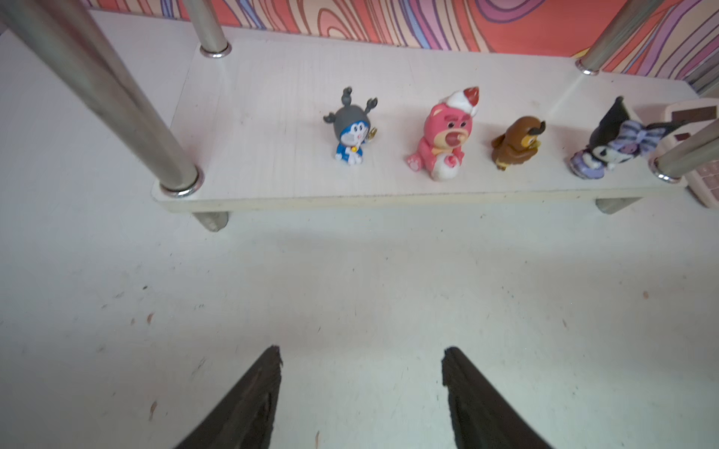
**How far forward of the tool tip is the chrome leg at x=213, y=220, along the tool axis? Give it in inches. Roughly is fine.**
Looks like 6 in.

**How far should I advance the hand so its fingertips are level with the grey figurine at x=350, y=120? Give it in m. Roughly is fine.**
About 0.14 m.

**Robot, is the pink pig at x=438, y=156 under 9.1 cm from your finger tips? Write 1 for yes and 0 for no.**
0

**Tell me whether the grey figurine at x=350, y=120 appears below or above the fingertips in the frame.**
In the frame, the grey figurine at x=350, y=120 is above the fingertips.

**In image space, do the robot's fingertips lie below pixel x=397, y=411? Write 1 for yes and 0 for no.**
0.

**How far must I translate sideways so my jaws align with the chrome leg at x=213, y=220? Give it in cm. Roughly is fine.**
Something like 14 cm left.

